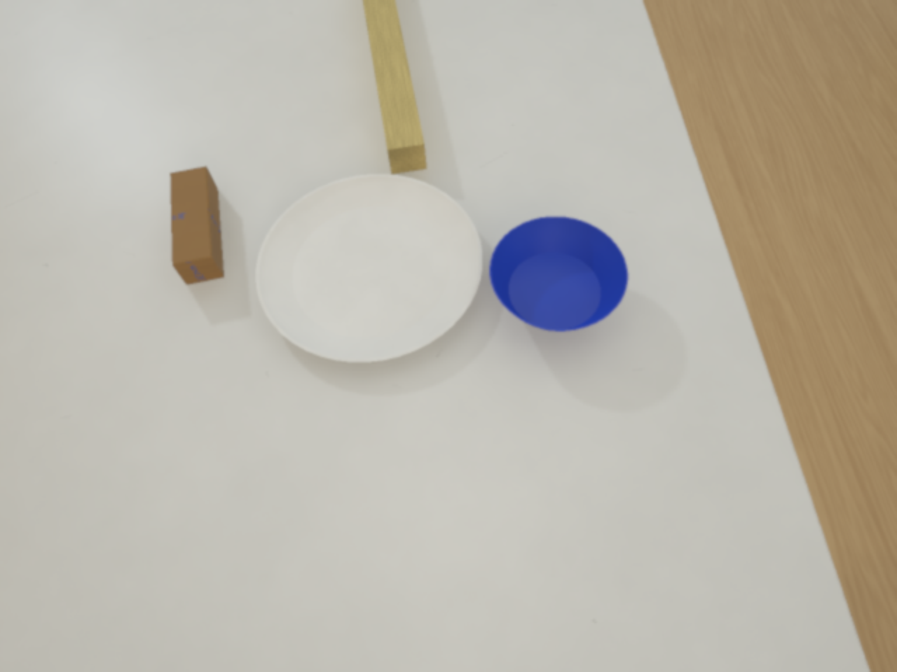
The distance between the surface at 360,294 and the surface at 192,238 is 11.2cm.
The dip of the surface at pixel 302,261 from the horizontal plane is 1 deg.
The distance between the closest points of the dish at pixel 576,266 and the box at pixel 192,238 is 17.2cm.
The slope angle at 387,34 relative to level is 0 deg.
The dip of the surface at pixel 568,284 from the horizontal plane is 0 deg.
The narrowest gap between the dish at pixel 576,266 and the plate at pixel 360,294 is 1.2cm.
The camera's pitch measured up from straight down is 29 deg.
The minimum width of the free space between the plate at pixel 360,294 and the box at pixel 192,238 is 2.4cm.
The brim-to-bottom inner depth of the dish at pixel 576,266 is 2.1cm.
